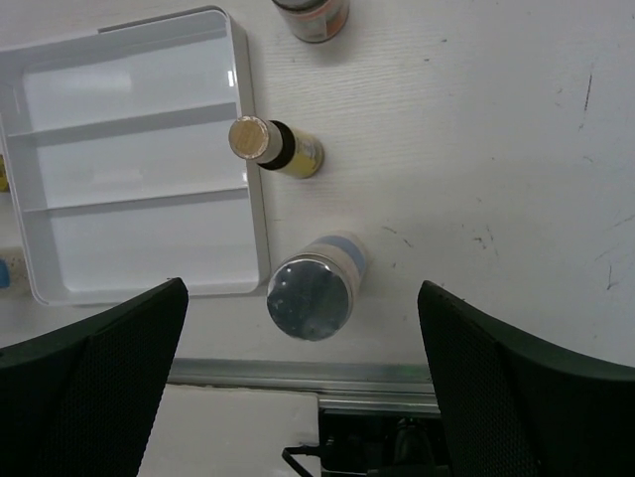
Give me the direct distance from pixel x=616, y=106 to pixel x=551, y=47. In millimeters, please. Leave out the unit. 77
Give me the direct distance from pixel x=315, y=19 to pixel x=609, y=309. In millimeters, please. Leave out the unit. 372
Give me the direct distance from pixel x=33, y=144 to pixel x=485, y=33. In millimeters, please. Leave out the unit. 488
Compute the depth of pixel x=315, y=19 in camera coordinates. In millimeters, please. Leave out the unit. 322
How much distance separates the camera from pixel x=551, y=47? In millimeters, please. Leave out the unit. 336
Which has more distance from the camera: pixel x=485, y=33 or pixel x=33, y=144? pixel x=33, y=144
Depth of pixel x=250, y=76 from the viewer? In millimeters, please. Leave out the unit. 389
